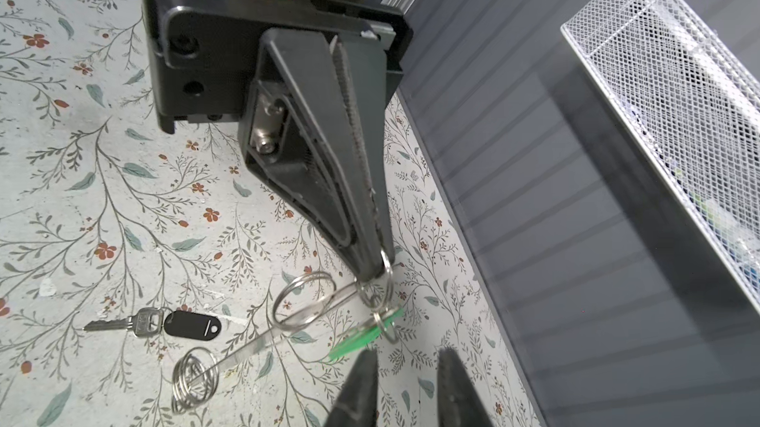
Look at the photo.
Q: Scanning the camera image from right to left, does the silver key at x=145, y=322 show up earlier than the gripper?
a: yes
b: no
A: b
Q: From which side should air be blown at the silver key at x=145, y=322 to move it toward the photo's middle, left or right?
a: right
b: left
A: b
